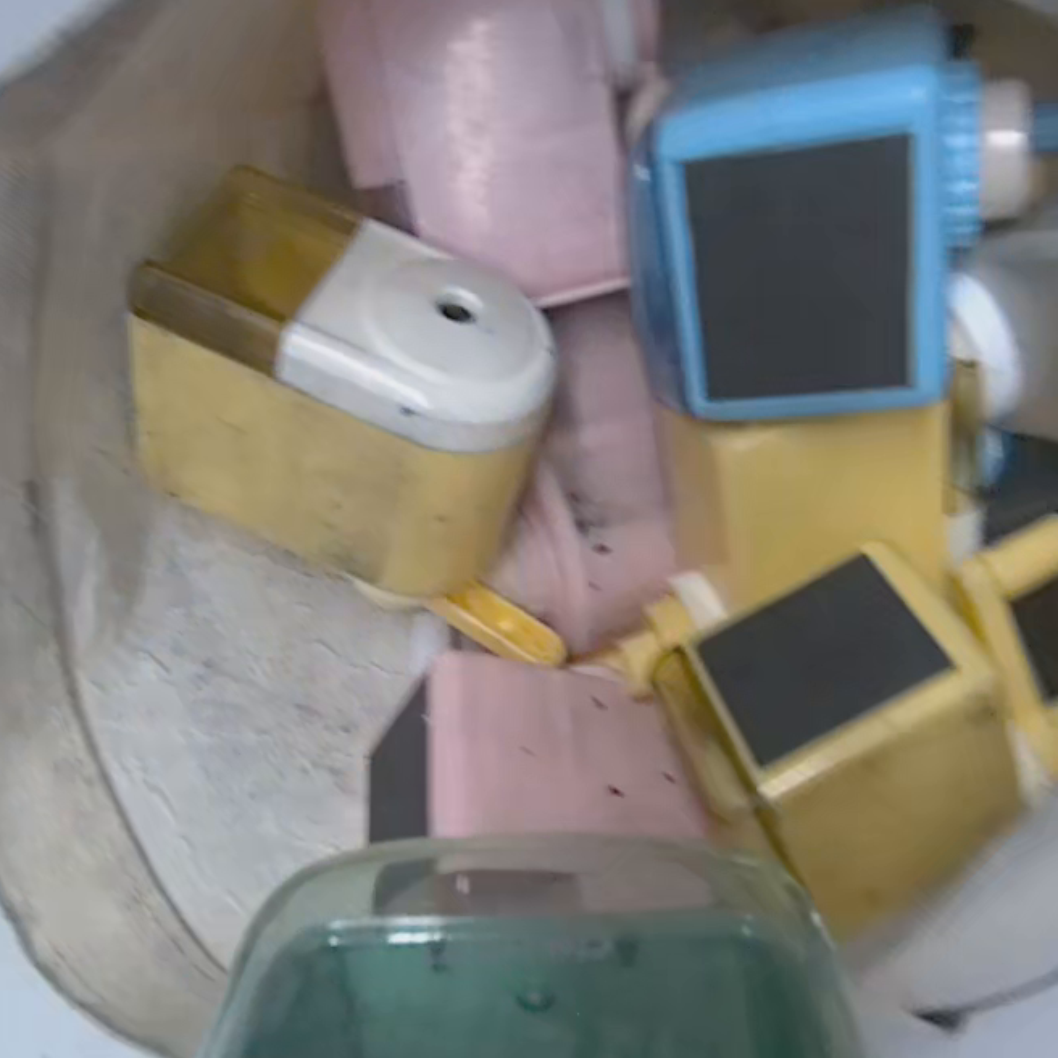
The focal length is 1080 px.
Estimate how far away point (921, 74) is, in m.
0.178
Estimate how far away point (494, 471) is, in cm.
22.1
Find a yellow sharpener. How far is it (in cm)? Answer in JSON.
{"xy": [336, 358], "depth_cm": 20.6}
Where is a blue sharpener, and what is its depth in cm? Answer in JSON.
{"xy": [808, 165], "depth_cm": 18.6}
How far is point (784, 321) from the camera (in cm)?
19.7
